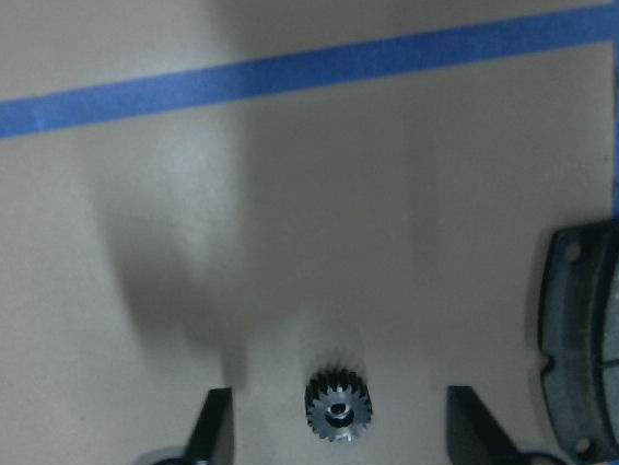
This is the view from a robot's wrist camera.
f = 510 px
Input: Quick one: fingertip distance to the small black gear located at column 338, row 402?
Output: Around 4 mm to the small black gear located at column 338, row 402.
